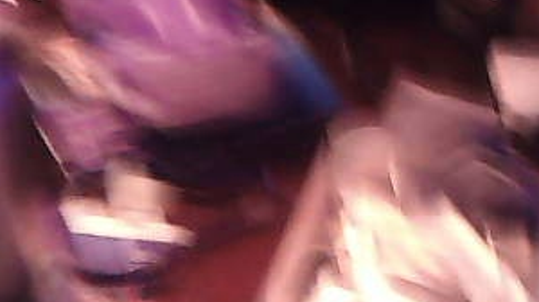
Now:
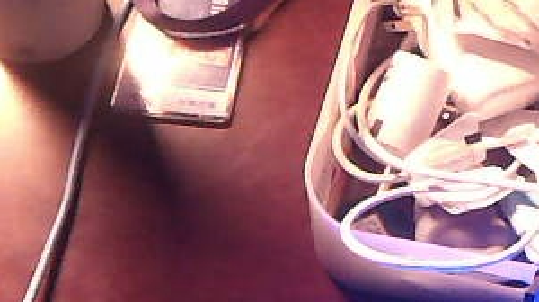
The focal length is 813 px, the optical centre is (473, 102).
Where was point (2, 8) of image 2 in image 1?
out of view
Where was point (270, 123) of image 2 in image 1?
out of view
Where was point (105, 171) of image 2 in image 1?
out of view
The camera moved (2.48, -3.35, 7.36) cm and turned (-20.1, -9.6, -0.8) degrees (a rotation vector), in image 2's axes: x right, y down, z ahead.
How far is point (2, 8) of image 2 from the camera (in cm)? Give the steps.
Same point in image 1: out of view, so can't triangulate
Depth ≈ 39.5 cm
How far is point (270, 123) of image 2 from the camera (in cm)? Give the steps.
Same point in image 1: out of view, so can't triangulate
Depth ≈ 44.1 cm
